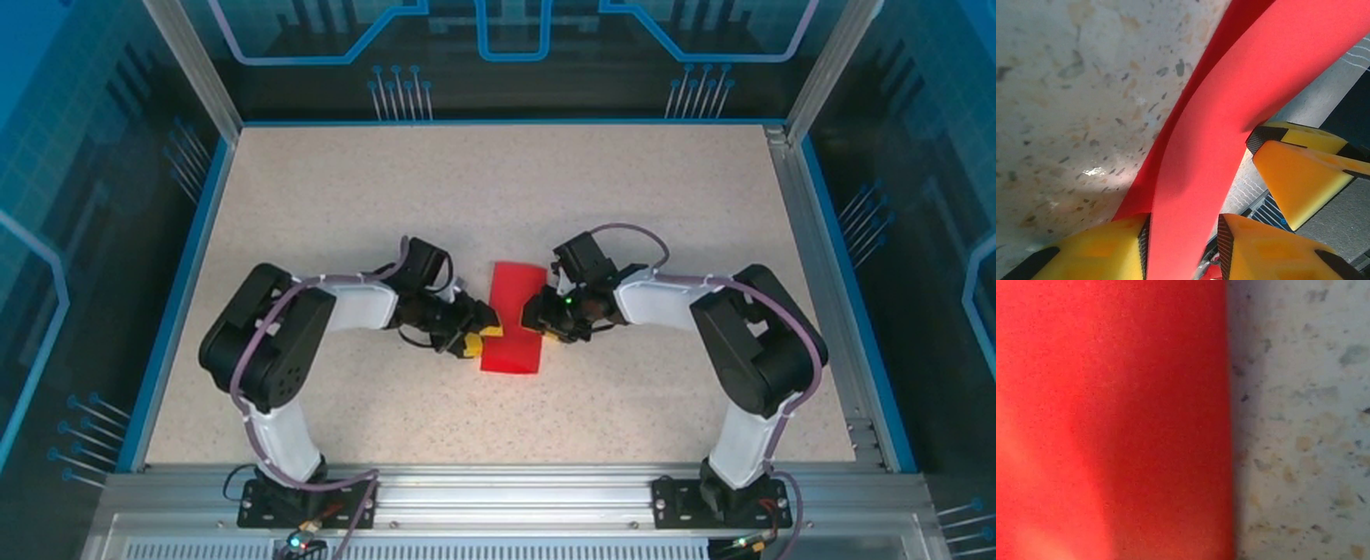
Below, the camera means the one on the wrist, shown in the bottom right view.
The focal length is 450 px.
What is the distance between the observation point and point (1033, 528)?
0.10 metres

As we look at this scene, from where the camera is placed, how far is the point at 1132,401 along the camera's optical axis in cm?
7.9

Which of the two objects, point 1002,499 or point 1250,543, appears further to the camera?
point 1002,499

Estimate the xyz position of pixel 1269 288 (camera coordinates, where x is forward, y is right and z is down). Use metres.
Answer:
(0.067, 0.012, -0.019)

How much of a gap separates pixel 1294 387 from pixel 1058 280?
1.73 inches

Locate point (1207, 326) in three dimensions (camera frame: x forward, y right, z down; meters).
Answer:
(0.071, 0.003, -0.014)

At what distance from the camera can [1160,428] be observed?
3.11 inches

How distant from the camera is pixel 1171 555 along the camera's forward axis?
86mm

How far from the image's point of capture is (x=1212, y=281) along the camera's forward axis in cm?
6.9

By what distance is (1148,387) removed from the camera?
0.08 meters

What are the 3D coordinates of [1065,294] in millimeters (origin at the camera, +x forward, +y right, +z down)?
(79, -21, -22)

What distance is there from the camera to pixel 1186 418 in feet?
0.25

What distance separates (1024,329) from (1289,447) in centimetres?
5.4

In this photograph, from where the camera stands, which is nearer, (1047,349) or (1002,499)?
(1047,349)

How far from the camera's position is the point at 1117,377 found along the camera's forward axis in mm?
79

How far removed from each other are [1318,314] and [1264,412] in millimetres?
16

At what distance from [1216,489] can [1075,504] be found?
0.03 metres

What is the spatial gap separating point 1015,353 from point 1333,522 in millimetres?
66

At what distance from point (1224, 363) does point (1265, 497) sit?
0.02 m

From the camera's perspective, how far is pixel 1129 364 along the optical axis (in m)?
0.08
